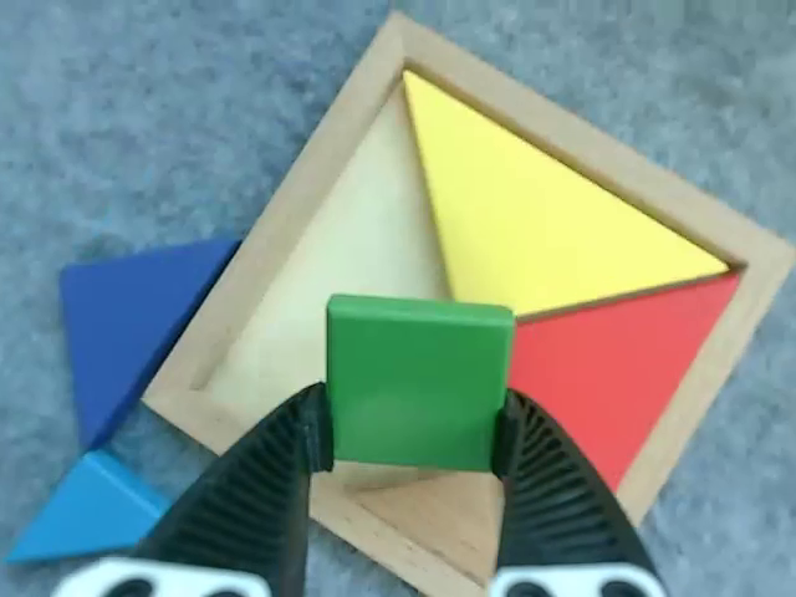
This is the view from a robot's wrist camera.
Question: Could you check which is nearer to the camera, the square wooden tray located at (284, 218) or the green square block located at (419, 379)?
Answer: The green square block, I think.

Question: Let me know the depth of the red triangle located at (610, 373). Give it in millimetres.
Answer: Roughly 139 millimetres.

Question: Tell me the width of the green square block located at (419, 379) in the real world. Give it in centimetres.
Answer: About 3.6 centimetres.

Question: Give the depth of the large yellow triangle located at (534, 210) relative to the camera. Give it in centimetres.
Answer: Roughly 14.4 centimetres.

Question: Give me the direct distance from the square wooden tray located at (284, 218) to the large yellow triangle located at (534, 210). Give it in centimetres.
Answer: roughly 6.5 centimetres

